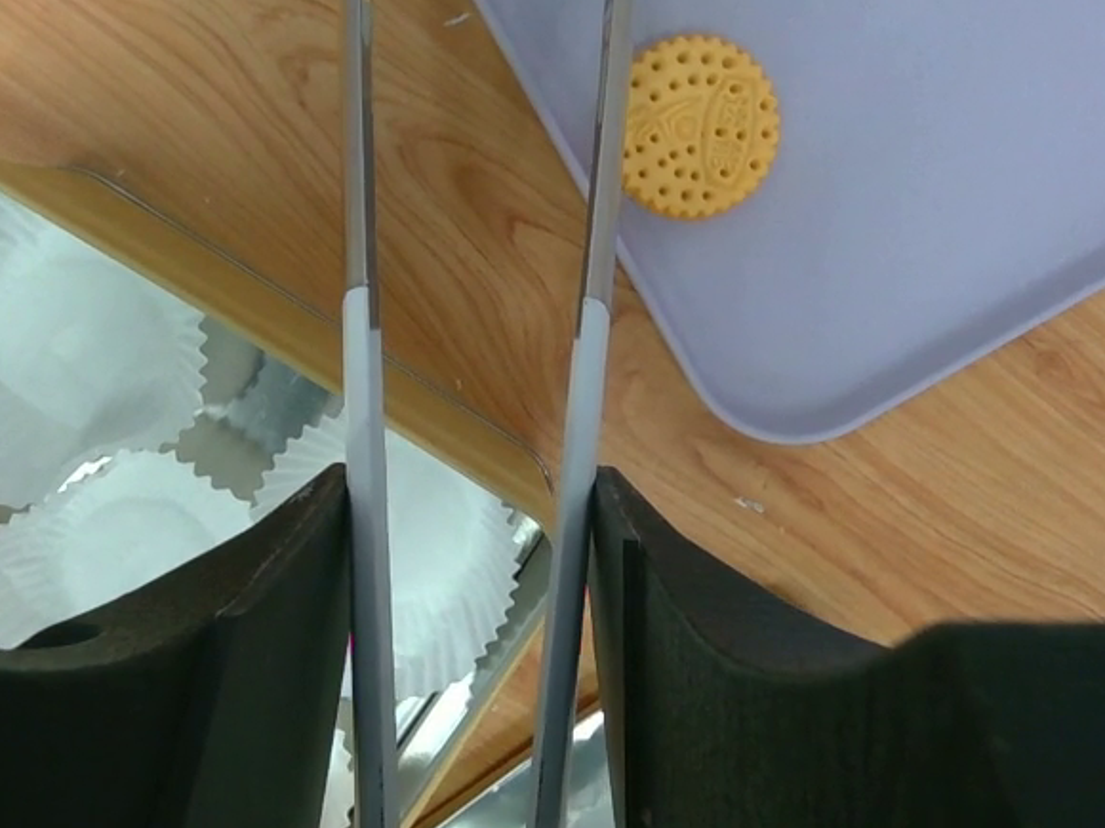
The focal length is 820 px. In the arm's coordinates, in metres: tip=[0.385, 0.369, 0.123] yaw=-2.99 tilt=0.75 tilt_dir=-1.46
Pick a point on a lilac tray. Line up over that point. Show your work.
Lilac tray: at (1050, 80)
Where the gripper would land: (478, 408)
Gap right in the picture ≈ 0.162 m
Gap up in the picture ≈ 0.093 m
Picture right, in the arm's axes = (cos(yaw), sin(yaw)) = (cos(-2.99), sin(-2.99)) = (-0.989, -0.151)
Picture up, in the arm's axes = (-sin(yaw), cos(yaw)) = (0.151, -0.989)
Move = gap right * picture right + gap up * picture up = 0.162 * (-0.989, -0.151) + 0.093 * (0.151, -0.989) = (-0.146, -0.116) m
Target = tip + move = (0.385, 0.369) + (-0.146, -0.116) = (0.239, 0.253) m
Distance to move = sqrt((-0.146)^2 + (-0.116)^2) = 0.186 m
Lined up before the move (within 0.02 m)? 0.186 >= 0.02, so no
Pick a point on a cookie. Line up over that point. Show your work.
Cookie: at (702, 103)
Where the gripper would land: (478, 408)
Gap right in the picture ≈ 0.061 m
Gap up in the picture ≈ 0.084 m
Picture right, in the arm's axes = (cos(yaw), sin(yaw)) = (cos(-2.99), sin(-2.99)) = (-0.989, -0.151)
Picture up, in the arm's axes = (-sin(yaw), cos(yaw)) = (0.151, -0.989)
Move = gap right * picture right + gap up * picture up = 0.061 * (-0.989, -0.151) + 0.084 * (0.151, -0.989) = (-0.048, -0.092) m
Target = tip + move = (0.385, 0.369) + (-0.048, -0.092) = (0.337, 0.277) m
Distance to move = sqrt((-0.048)^2 + (-0.092)^2) = 0.104 m
Lined up before the move (within 0.02 m)? 0.104 >= 0.02, so no
